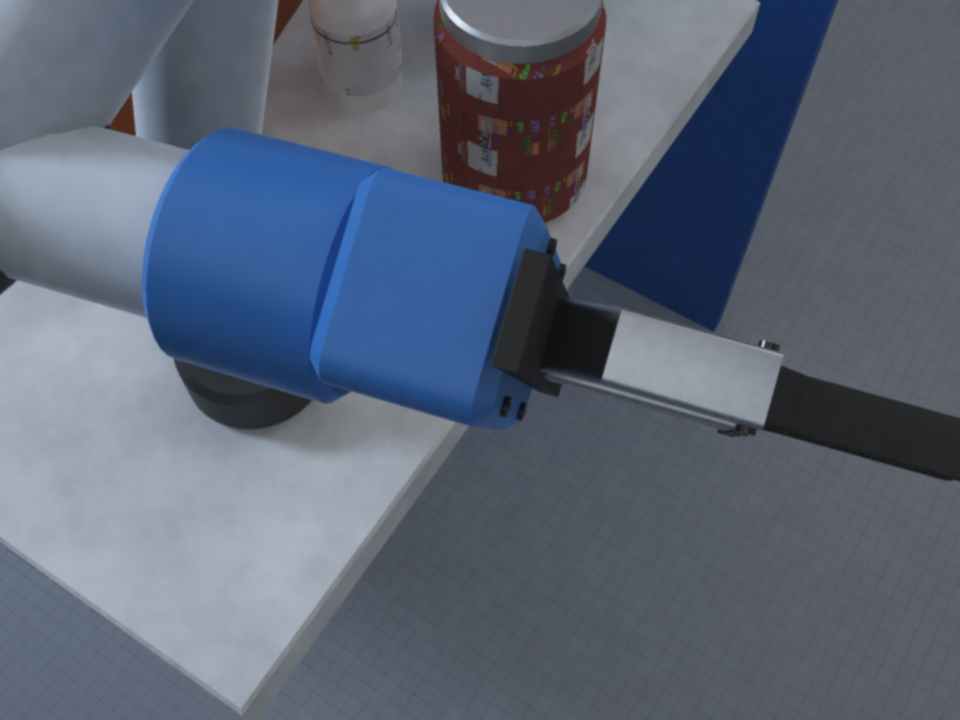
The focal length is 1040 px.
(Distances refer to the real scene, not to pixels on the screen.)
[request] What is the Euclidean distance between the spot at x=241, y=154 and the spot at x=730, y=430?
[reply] around 130 mm
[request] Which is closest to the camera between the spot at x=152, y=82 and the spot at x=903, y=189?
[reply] the spot at x=152, y=82
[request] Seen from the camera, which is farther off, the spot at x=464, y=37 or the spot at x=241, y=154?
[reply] the spot at x=464, y=37
